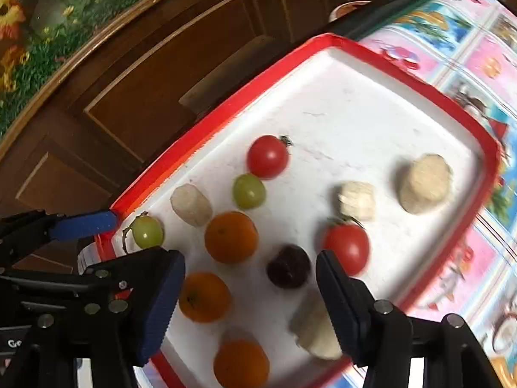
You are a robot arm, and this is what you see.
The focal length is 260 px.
Prompt: Planning a pinch grasp on the tomato @ x=267, y=155: how wide is it? A rough figure will do.
Response: 30 millimeters

Prompt: I'm trying to figure out if the orange fruit @ x=241, y=362 or the tray is closer to the camera. Which?
Response: the orange fruit

Prompt: How far is the tomato @ x=267, y=155 from me, looking through this camera? A rough figure will do.
Response: 184 millimeters

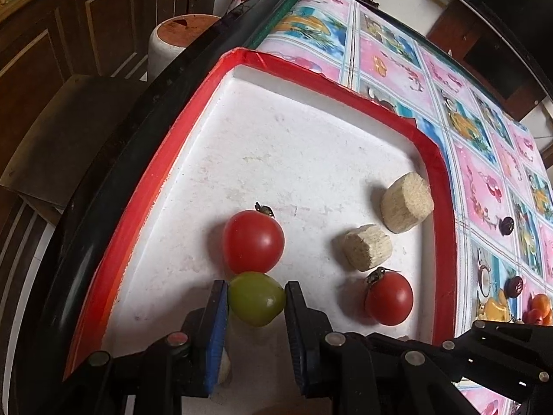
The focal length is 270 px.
Prompt: Planning a pinch grasp on the green grape: how wide is it? A rough figure will do.
Response: 23 millimeters

Prompt: I'm trying to figure out if the red-rimmed white tray or the red fruit @ x=253, y=237 is closer to the camera. Which?
Response: the red fruit

Prompt: How far is the green grape from me, looking through this camera? A rough figure will do.
Response: 111 millimeters

